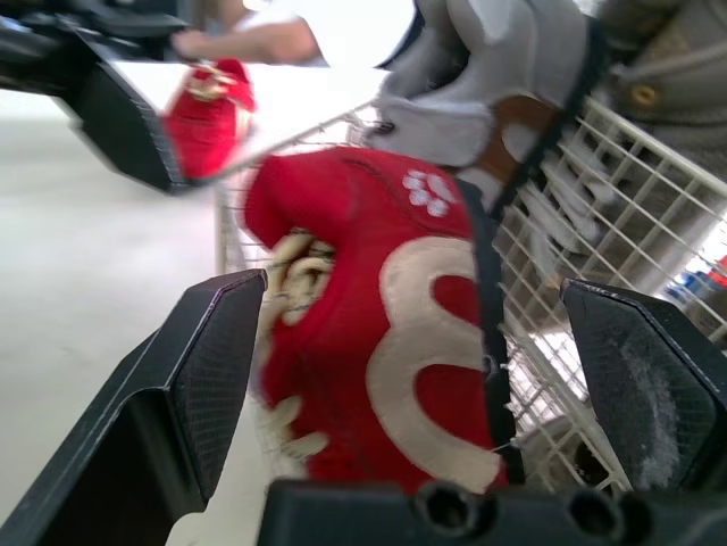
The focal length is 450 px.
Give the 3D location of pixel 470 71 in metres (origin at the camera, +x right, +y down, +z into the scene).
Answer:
(0.040, -0.072, 0.160)

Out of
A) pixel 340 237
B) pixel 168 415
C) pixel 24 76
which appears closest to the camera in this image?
pixel 168 415

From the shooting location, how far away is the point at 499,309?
0.408 ft

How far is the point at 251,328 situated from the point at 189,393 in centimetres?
3.0

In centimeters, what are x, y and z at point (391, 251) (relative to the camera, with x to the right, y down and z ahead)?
(0.8, -0.5, 11.8)

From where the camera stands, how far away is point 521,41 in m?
0.151

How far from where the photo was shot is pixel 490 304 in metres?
0.122

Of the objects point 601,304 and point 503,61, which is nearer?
point 601,304

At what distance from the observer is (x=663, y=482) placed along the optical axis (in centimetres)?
6.6

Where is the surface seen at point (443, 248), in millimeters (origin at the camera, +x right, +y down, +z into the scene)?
(23, -6, 123)

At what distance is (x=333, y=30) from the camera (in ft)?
2.928

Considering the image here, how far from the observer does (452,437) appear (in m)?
0.108

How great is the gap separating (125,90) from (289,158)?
0.279ft

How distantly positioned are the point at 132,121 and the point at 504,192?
0.149 m

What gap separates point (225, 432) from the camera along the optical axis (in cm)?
7.7

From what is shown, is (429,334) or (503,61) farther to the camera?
(503,61)

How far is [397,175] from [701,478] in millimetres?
96

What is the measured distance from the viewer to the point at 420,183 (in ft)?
0.429

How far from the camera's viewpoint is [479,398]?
11.2cm

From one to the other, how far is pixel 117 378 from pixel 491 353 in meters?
0.088

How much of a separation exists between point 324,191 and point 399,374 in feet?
0.174

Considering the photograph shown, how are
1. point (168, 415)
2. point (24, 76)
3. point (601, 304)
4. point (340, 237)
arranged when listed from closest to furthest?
1. point (168, 415)
2. point (601, 304)
3. point (340, 237)
4. point (24, 76)

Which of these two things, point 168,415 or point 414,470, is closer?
point 168,415
